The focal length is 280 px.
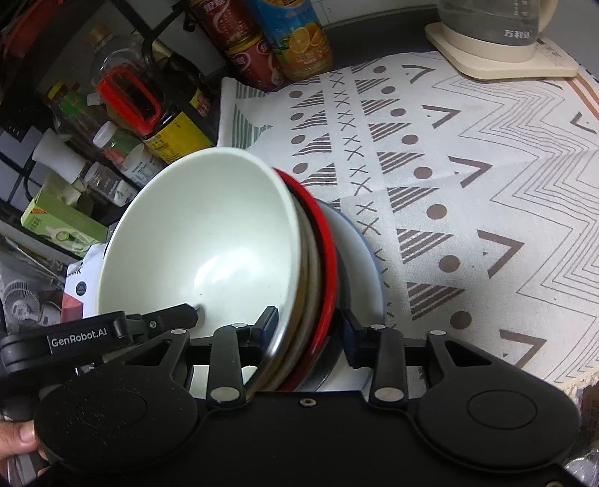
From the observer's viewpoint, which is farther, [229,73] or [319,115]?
[229,73]

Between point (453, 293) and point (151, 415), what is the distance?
20.3 centimetres

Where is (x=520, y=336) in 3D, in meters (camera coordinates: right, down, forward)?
(0.160, 0.066, 0.156)

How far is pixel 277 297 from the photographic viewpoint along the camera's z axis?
166 millimetres

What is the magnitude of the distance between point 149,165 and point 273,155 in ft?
0.63

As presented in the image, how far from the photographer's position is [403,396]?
55 millimetres

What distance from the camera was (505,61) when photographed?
21.7 cm

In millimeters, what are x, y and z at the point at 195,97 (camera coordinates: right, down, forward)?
(-131, -177, 275)

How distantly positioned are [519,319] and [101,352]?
0.27 meters

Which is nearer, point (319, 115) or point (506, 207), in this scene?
point (506, 207)

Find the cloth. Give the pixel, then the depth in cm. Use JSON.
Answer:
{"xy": [468, 187], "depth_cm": 21.2}

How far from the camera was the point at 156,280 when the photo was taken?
0.566ft

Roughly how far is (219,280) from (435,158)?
0.22 meters

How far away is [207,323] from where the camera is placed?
178mm

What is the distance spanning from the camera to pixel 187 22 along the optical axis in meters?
0.27

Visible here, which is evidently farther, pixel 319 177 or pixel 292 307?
pixel 319 177

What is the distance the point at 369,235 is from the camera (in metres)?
0.23

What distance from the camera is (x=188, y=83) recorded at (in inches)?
10.85

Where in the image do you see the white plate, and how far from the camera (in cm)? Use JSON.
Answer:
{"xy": [359, 254], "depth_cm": 17.9}
